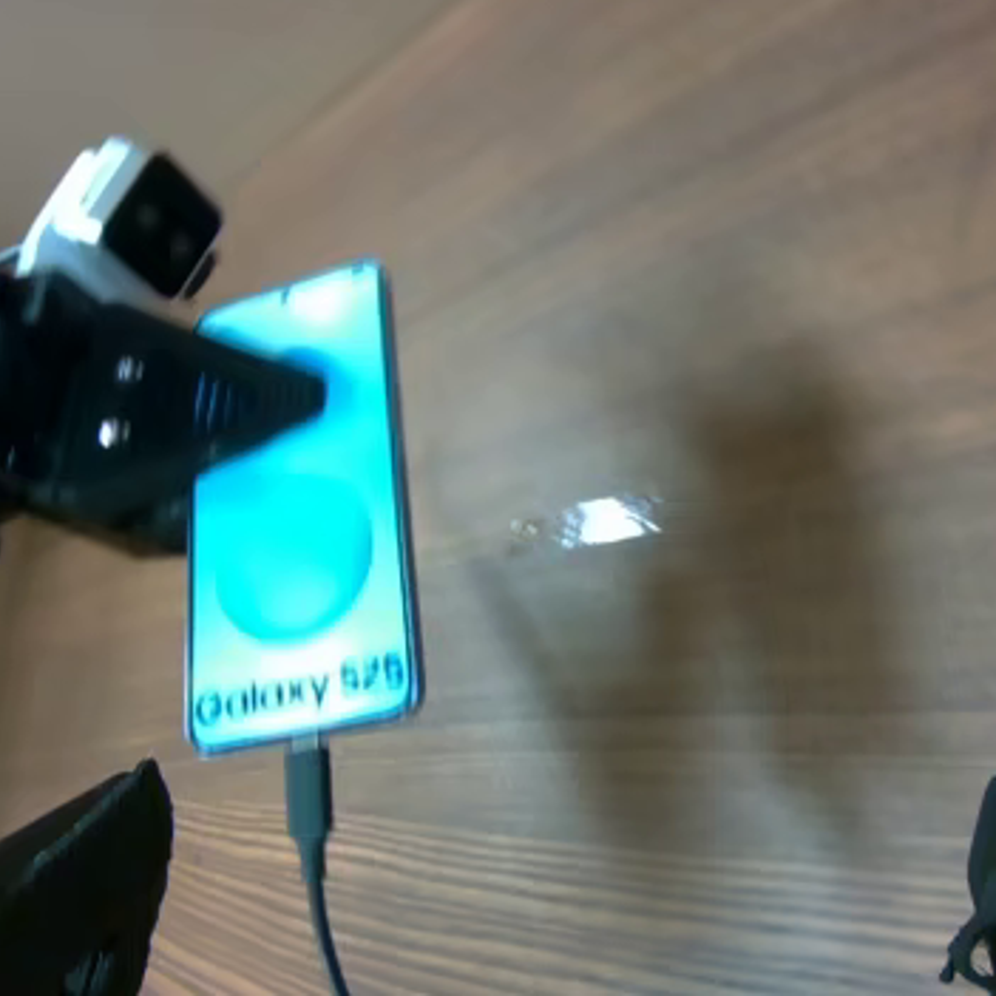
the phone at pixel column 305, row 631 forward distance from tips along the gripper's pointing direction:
139 millimetres.
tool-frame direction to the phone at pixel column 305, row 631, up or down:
Down.
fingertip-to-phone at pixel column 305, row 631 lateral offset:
Left 73 millimetres.
